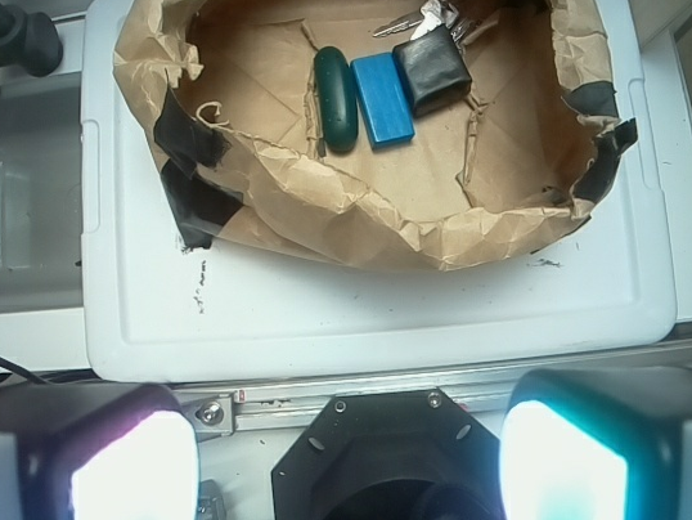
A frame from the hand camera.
Compare the bright blue block at x=382, y=98 with the spot at pixel x=328, y=191: which one is closer to the camera?
Answer: the spot at pixel x=328, y=191
What's the z-distance of the spot at pixel x=537, y=174 from the camera?
Answer: 287 mm
From this vantage point, how far off is the spot at pixel x=322, y=128?
Answer: 287 mm
distance the spot at pixel x=23, y=364 and the bright blue block at x=382, y=98
Answer: 333 mm
depth of the spot at pixel x=23, y=364
Answer: 306 mm
In terms of distance to the camera, which is greater: the spot at pixel x=317, y=173 or the spot at pixel x=512, y=373?
Answer: the spot at pixel x=512, y=373
